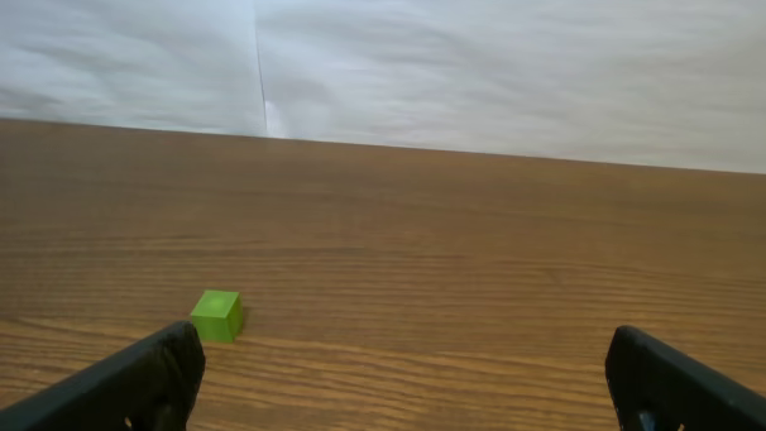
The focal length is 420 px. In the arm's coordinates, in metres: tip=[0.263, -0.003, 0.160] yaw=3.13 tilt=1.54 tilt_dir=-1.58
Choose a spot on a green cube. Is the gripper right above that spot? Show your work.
Green cube: at (218, 310)
Going straight down, the gripper lands: below the picture
Gap right in the picture ≈ -0.133 m
Gap up in the picture ≈ 0.156 m
Picture right, in the arm's axes = (cos(yaw), sin(yaw)) = (cos(3.13), sin(3.13)) = (-1.000, 0.012)
Picture up, in the arm's axes = (-sin(yaw), cos(yaw)) = (-0.012, -1.000)
Move = gap right × picture right + gap up × picture up = -0.133 × (-1.000, 0.012) + 0.156 × (-0.012, -1.000) = (0.131, -0.158) m
Goal = tip + move = (0.263, -0.003) + (0.131, -0.158) = (0.394, -0.161) m
Distance to move = √(0.131² + (-0.158)²) = 0.205 m
Lined up (within 0.02 m)? 0.205 ≥ 0.02, so no
